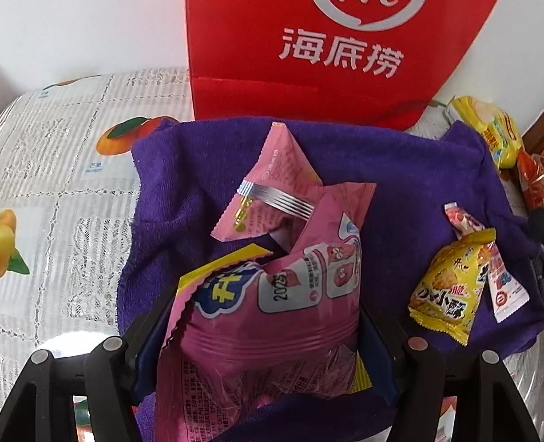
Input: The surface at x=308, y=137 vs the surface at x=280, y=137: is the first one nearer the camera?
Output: no
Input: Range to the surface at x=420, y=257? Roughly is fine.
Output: 20 cm
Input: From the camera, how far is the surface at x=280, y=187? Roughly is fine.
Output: 15 cm
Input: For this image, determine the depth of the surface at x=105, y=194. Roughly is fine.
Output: 19 cm
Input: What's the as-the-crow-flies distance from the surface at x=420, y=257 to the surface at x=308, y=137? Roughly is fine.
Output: 13 cm
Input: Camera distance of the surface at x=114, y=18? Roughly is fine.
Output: 20 cm
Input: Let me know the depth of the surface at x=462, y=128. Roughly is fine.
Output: 25 cm
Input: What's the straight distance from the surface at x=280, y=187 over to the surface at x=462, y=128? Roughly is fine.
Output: 26 cm
